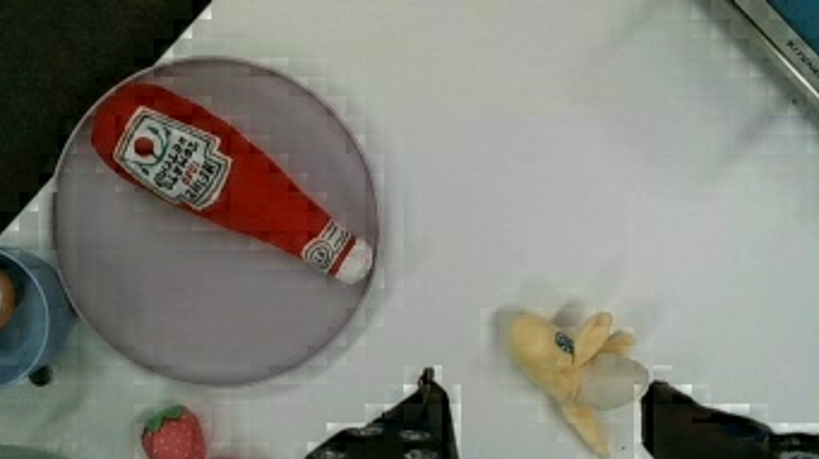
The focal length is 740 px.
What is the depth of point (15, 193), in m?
1.316
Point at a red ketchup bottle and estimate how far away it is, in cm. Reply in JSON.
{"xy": [176, 150], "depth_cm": 54.2}
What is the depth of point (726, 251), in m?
0.607
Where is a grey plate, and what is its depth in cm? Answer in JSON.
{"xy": [219, 311], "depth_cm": 59.9}
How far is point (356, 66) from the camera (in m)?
0.599
